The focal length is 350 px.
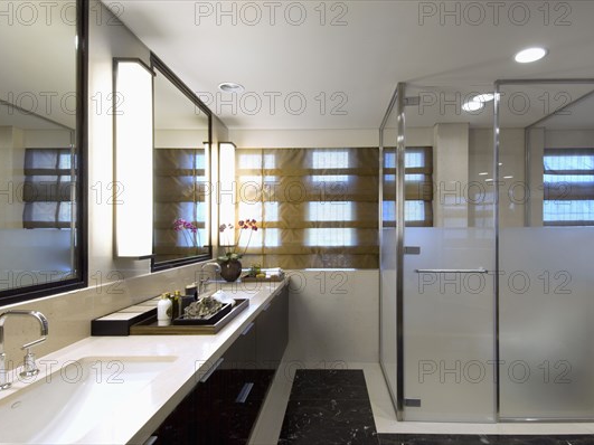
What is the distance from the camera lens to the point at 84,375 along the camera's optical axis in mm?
1219

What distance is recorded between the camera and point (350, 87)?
2.56 m

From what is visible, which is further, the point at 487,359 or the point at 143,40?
the point at 487,359

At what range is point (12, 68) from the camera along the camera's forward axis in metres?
1.21

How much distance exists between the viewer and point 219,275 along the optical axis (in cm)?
306

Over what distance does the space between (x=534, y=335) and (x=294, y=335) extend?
6.76ft

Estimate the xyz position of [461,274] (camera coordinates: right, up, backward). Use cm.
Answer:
(119, -38, -250)

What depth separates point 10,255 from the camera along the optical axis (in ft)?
3.89

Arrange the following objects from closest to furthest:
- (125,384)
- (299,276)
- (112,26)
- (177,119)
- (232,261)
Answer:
(125,384) < (112,26) < (177,119) < (232,261) < (299,276)

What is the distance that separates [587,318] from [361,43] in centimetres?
244

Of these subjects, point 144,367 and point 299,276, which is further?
point 299,276

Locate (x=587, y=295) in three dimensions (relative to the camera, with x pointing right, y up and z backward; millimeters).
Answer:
(2068, -521, -2438)

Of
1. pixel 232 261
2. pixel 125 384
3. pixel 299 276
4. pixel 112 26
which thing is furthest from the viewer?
pixel 299 276

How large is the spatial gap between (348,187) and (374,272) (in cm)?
89

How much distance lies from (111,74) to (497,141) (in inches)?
96.9

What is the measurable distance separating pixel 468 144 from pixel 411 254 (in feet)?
3.00

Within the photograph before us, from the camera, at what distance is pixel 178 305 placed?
178cm

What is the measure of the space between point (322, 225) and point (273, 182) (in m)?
0.66

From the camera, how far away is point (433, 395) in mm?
2534

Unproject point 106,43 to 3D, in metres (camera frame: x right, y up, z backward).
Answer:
(-0.89, 0.84, -1.65)

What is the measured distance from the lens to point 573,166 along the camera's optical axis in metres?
2.49

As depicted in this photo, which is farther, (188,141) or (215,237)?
(215,237)

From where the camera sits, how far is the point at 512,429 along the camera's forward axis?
93.5 inches
